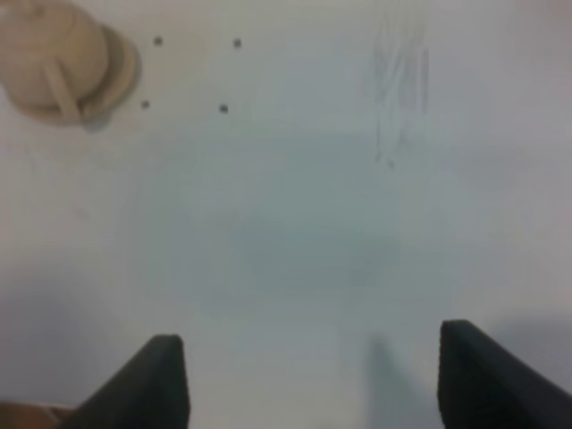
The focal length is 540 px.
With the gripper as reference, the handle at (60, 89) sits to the left.
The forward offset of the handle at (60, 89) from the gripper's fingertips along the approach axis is 32 cm.
